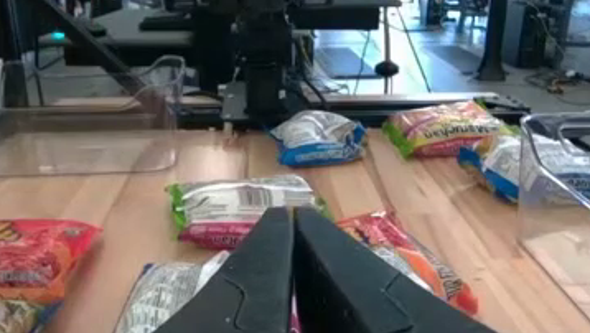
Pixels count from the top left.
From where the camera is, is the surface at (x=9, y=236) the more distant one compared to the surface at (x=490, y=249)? No.
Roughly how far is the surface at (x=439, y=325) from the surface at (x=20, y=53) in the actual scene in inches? 30.3 inches.
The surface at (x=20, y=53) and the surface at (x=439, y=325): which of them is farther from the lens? The surface at (x=20, y=53).
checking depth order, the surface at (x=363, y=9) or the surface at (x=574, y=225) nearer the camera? The surface at (x=574, y=225).
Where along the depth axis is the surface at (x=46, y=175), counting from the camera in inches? 23.5 inches.
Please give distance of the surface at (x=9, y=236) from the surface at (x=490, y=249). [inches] 15.6 inches.
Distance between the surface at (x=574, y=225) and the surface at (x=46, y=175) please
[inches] 21.7 inches.
